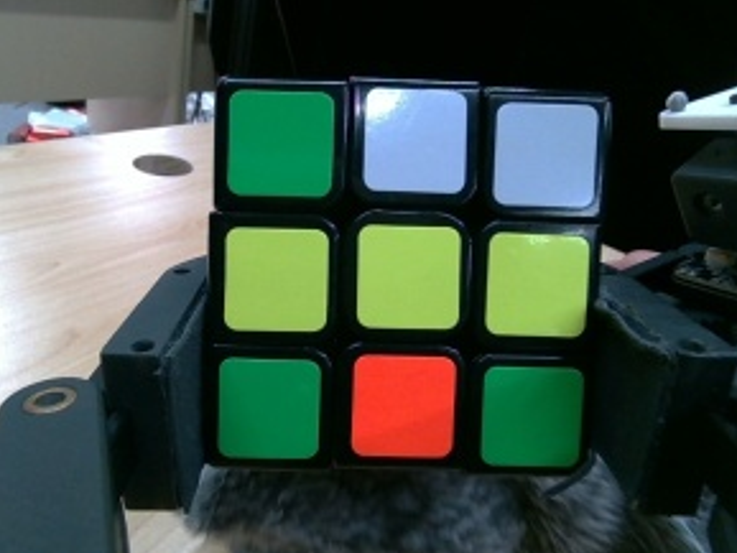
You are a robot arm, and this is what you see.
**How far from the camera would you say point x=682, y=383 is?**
0.069 m

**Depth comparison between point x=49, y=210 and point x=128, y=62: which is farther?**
Point x=128, y=62

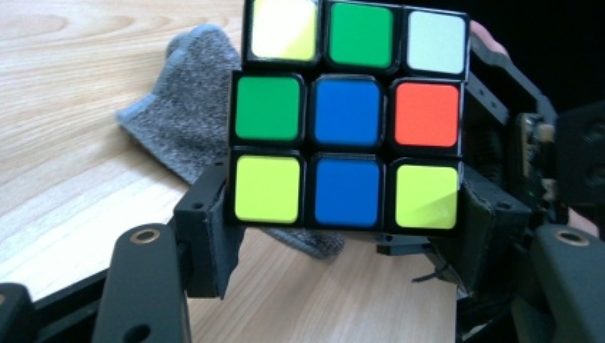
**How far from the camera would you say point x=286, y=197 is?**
0.079 m

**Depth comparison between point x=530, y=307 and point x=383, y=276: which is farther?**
Point x=383, y=276

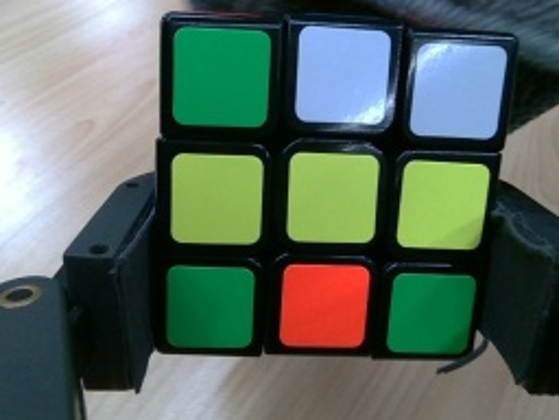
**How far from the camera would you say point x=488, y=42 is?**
0.079 m

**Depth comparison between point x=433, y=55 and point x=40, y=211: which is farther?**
Point x=40, y=211

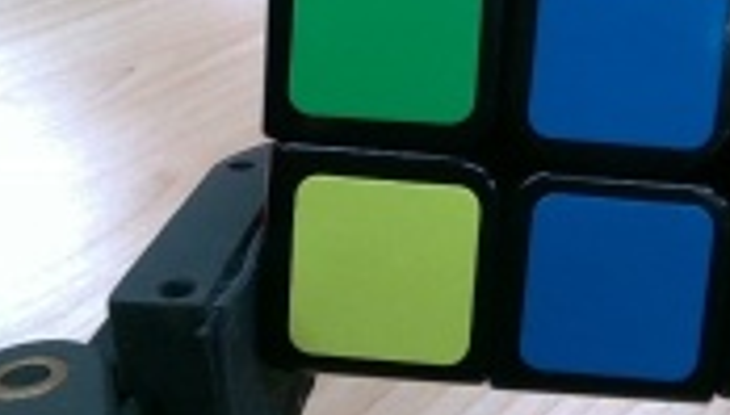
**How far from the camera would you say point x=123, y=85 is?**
0.317 m

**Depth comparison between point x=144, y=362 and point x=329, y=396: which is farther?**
Point x=329, y=396

